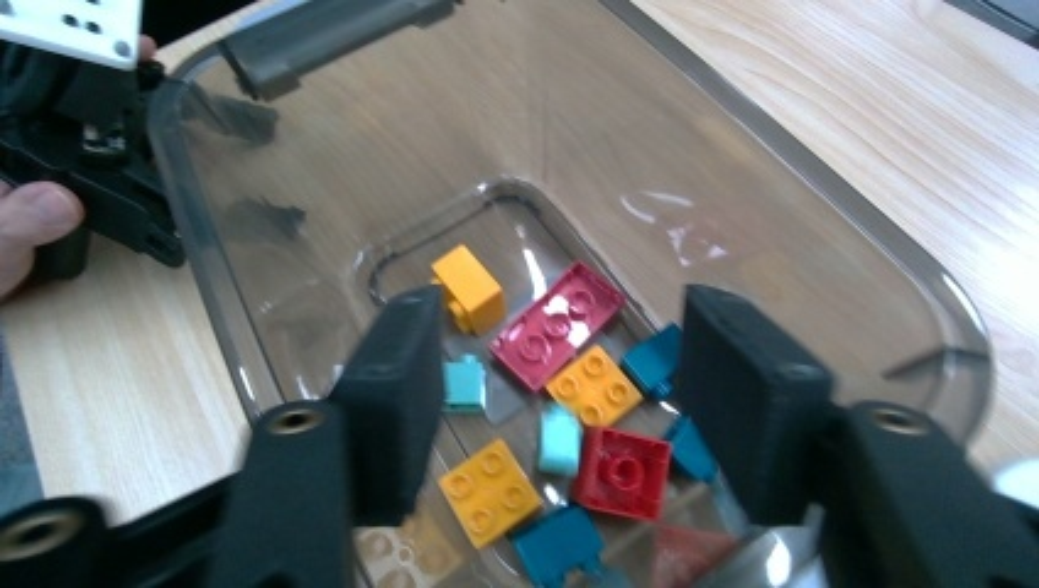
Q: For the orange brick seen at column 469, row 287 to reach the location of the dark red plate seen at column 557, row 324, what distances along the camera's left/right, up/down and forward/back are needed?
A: Right 0.041 meters / down 0.017 meters / forward 0.010 meters
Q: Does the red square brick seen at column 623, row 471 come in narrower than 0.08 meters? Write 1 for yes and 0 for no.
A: 1
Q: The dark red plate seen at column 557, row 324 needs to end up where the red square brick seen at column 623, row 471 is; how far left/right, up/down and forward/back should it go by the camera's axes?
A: Right 0.024 meters / down 0.058 meters / back 0.038 meters
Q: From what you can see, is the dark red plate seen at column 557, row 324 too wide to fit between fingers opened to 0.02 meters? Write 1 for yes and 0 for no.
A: 1
